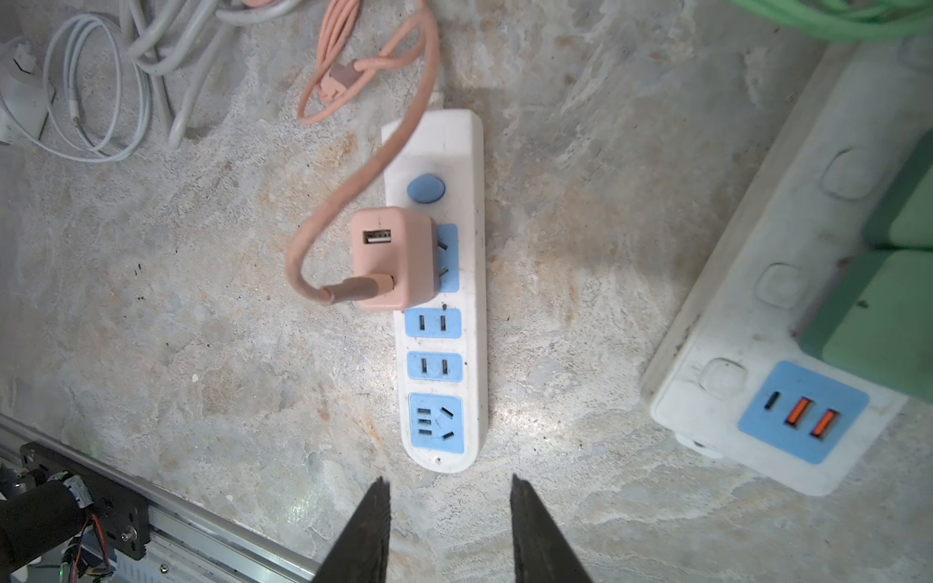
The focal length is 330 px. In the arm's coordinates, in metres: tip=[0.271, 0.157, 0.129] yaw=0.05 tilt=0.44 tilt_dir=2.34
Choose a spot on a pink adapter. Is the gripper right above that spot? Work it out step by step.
Pink adapter: at (393, 256)
Spot straight below the gripper: (510, 367)
Error right in the picture ≈ -0.041 m
Error up in the picture ≈ 0.064 m
Picture right, in the arm's axes = (cos(yaw), sin(yaw)) = (cos(0.05), sin(0.05)) = (0.999, 0.050)
Picture up, in the arm's axes = (-sin(yaw), cos(yaw)) = (-0.050, 0.999)
Move = error right × picture right + error up × picture up = -0.041 × (0.999, 0.050) + 0.064 × (-0.050, 0.999) = (-0.044, 0.062) m
Goal = tip + move = (0.271, 0.157) + (-0.044, 0.062) = (0.227, 0.219) m
Length of the move = √((-0.044)² + 0.062²) = 0.076 m
Lined up (within 0.02 m)? 0.076 ≥ 0.02, so no
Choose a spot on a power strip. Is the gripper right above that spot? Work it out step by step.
Power strip: at (474, 328)
Spot straight below the gripper: (510, 367)
Error right in the picture ≈ -0.017 m
Error up in the picture ≈ 0.028 m
Picture right, in the arm's axes = (cos(yaw), sin(yaw)) = (cos(0.05), sin(0.05)) = (0.999, 0.050)
Picture up, in the arm's axes = (-sin(yaw), cos(yaw)) = (-0.050, 0.999)
Move = error right × picture right + error up × picture up = -0.017 × (0.999, 0.050) + 0.028 × (-0.050, 0.999) = (-0.018, 0.027) m
Goal = tip + move = (0.271, 0.157) + (-0.018, 0.027) = (0.253, 0.184) m
Length of the move = √((-0.018)² + 0.027²) = 0.032 m
Lined up (within 0.02 m)? 0.032 ≥ 0.02, so no
